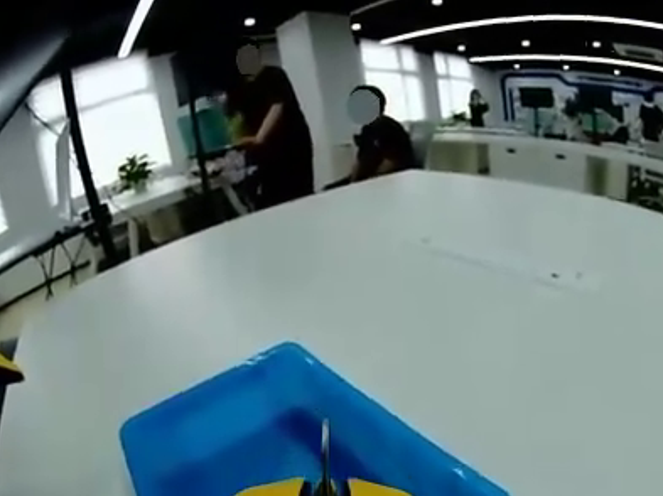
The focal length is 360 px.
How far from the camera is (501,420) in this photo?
0.192 metres

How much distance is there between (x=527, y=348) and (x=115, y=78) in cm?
448.3

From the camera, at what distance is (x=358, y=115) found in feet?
7.157

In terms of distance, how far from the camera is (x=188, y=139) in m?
1.758

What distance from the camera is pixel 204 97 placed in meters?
1.713

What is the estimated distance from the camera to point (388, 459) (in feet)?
0.490

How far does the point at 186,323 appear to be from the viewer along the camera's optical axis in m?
0.374

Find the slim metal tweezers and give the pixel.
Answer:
[323, 458]

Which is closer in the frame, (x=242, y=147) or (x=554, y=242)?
(x=554, y=242)

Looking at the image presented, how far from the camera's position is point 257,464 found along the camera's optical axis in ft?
0.600

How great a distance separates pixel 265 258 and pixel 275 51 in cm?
456.1

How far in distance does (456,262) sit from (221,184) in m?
1.938

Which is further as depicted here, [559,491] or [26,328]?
[26,328]

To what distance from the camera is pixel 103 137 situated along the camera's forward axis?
10.768 feet

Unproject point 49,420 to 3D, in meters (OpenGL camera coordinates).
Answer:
(-0.266, -0.148, -0.226)

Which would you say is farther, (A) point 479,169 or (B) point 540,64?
(B) point 540,64

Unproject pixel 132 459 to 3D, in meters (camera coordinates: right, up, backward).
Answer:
(-0.102, -0.103, -0.136)

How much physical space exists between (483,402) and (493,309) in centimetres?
12.9
